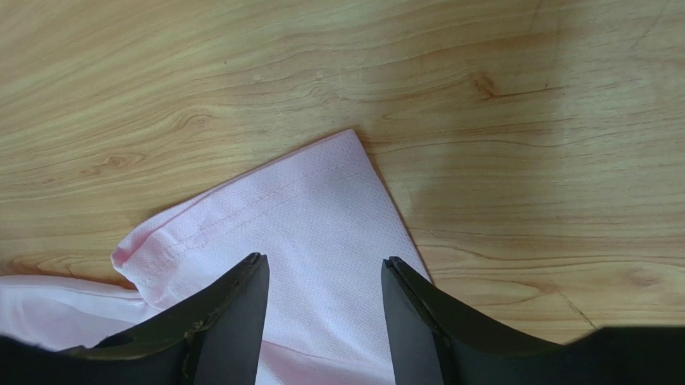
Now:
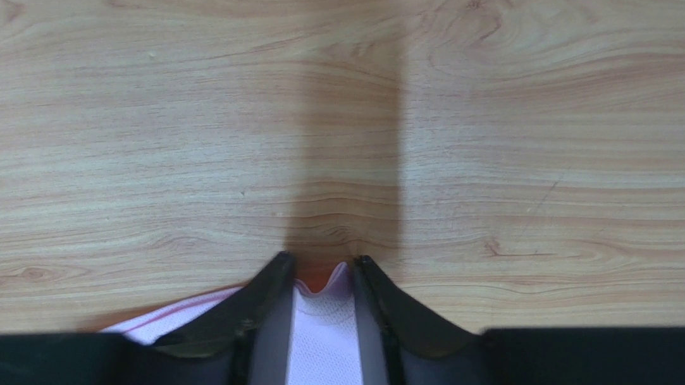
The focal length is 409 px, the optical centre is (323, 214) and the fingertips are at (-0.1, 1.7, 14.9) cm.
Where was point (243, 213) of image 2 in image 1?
[231, 83]
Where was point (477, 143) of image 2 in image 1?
out of view
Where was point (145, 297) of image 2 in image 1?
[185, 177]
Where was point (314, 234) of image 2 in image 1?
[294, 97]
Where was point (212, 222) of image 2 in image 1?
[211, 97]
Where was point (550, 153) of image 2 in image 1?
out of view
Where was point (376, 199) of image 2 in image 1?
[341, 45]
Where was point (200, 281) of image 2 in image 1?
[218, 158]
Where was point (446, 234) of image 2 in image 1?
[426, 77]
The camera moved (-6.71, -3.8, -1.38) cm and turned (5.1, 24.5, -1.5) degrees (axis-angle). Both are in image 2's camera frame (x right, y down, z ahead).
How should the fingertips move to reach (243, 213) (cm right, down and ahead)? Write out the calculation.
Match in image 1: (231, 83)
Lens distortion: small
Corrected for the turn = (231, 83) rotated by (-5.1, -24.5, 1.5) degrees = (23, 94)
Disparity in x = 23 - 243 = -220 px
Pixels from centre = 23 - 323 = -300 px
Depth = (focal length * move right - pixels from centre * move ahead) / disparity = (409 * (-6.71) - (-300) * (-1.38)) / (-220) = (-2744.39 - 414) / (-220) = -3158.39 / (-220) = 14.4 cm
Right of the camera = (x - centre x) * depth / focal length = (243 - 323) * 14.4 / 409 = -2.8 cm
Down from the camera = (y - centre y) * depth / focal length = (213 - 214) * 14.4 / 409 = 0.0 cm
From the fingertips = (right, down, depth) - fingertips = (-2.8, 0.0, 14.4) - (-0.1, 1.7, 14.9) = (-2.7, -1.7, -0.5) cm
Is that point where the fingertips would close? maybe
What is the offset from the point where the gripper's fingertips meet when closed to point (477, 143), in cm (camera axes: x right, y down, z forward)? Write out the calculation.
Match in image 1: out of view, so can't triangulate
Depth by eye ~ 13.0 cm
Right of the camera = (x - centre x) * depth / focal length = (477 - 323) * 13.0 / 409 = 4.9 cm
Down from the camera = (y - centre y) * depth / focal length = (143 - 214) * 13.0 / 409 = -2.3 cm
From the fingertips = (right, down, depth) - fingertips = (4.9, -2.3, 13.0) - (-0.1, 1.7, 14.9) = (5.0, -4.0, -1.9) cm
Is that point where the fingertips would close? no
